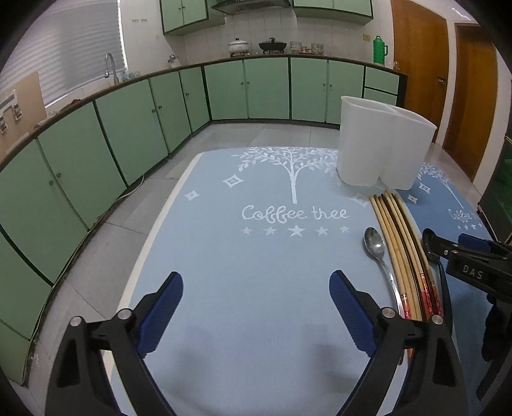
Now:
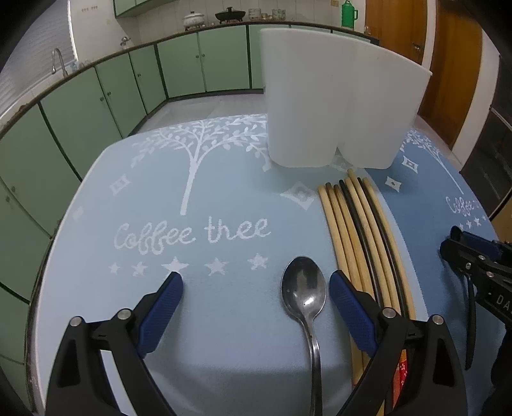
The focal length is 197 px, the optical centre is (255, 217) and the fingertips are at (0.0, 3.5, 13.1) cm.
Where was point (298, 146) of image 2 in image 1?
[358, 172]
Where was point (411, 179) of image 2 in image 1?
[424, 196]
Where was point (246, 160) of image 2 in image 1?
[325, 177]
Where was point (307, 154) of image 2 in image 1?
[363, 177]
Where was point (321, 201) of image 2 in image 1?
[372, 204]
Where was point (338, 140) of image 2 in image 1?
[380, 172]
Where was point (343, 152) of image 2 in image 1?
[382, 179]
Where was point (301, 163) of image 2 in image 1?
[359, 182]
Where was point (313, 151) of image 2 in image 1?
[366, 176]
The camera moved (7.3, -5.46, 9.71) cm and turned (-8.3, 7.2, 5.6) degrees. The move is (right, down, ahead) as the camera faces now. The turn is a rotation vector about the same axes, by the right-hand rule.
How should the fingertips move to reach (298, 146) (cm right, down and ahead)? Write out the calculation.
In image 1: (358, 172)
Lens distortion: too large to triangulate
Estimated depth ~ 15.6 cm
Right of the camera ~ 3.6 cm
Down from the camera ~ -6.1 cm
Offset = (right, down, depth) - fingertips = (3.6, -6.1, 15.6) - (0.0, 3.5, 13.1) = (3.6, -9.6, 2.5) cm
Between the fingers? no
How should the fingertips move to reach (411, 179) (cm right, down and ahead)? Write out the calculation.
In image 1: (424, 196)
Lens distortion: too large to triangulate
Estimated depth ~ 16.7 cm
Right of the camera ~ 17.6 cm
Down from the camera ~ -4.4 cm
Offset = (right, down, depth) - fingertips = (17.6, -4.4, 16.7) - (0.0, 3.5, 13.1) = (17.6, -7.9, 3.6) cm
Between the fingers? no
